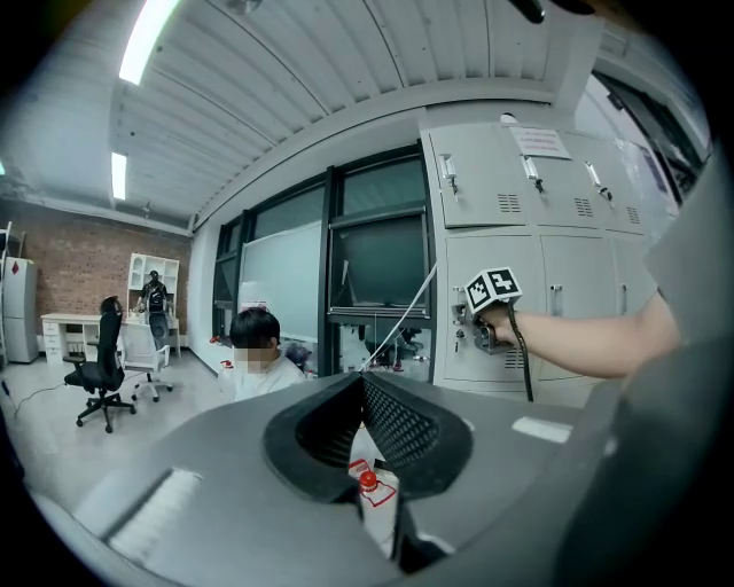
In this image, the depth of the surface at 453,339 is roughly 0.46 m.
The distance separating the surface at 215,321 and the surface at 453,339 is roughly 3.63 m.
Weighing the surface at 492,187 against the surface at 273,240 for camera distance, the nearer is the surface at 492,187.
